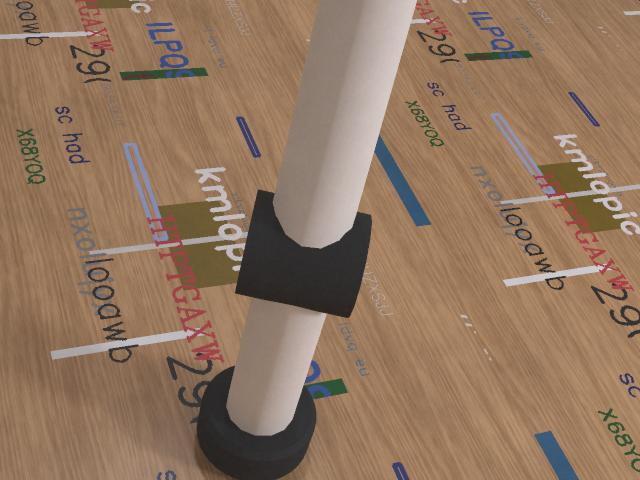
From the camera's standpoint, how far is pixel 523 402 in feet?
2.48

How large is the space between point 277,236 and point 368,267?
30.7 centimetres

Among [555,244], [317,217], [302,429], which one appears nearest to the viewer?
[317,217]

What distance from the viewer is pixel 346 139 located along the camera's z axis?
1.606 ft

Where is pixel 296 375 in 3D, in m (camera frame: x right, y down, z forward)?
(-0.015, 0.084, 0.605)

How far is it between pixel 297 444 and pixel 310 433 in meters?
0.01

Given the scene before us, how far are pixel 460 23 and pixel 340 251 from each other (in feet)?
2.19

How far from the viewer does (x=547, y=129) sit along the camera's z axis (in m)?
1.01

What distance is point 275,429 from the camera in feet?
2.11

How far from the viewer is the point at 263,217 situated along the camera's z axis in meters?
0.53

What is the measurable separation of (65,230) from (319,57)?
14.86 inches

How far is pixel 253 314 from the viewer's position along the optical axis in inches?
22.69

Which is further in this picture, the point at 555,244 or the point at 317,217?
the point at 555,244

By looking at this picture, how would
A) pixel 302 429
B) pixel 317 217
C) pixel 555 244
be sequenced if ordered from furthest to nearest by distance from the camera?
pixel 555 244 → pixel 302 429 → pixel 317 217

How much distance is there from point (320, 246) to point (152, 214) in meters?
0.32

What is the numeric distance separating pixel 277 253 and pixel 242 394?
139mm

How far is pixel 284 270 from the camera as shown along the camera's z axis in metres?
0.52

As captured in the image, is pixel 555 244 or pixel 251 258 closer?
pixel 251 258

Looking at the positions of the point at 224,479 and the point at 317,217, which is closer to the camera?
the point at 317,217

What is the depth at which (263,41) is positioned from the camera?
1019 millimetres

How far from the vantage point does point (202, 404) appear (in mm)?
657

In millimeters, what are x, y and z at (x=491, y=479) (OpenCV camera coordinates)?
(123, 172, 700)

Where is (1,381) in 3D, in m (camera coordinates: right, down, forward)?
(-0.221, 0.098, 0.674)
